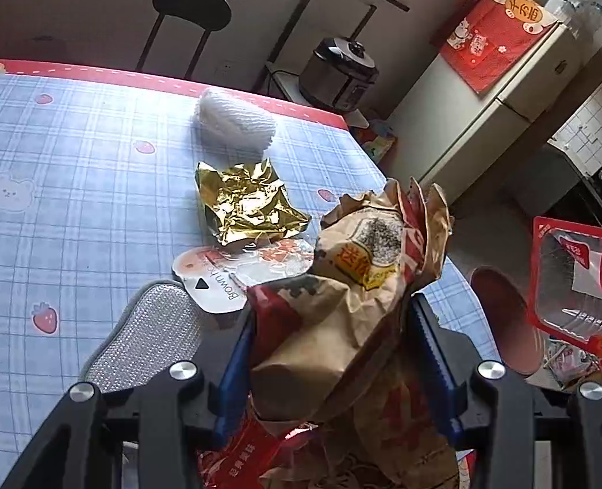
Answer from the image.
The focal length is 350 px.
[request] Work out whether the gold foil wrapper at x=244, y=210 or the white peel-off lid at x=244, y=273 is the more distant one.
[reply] the gold foil wrapper
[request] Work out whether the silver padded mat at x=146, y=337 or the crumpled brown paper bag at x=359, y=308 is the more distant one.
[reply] the silver padded mat
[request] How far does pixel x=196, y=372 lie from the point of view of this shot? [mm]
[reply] about 80 mm
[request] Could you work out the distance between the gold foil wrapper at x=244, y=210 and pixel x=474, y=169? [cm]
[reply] about 176.3 cm
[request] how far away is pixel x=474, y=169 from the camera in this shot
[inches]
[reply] about 70.4 in
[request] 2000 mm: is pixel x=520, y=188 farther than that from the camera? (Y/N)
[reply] Y
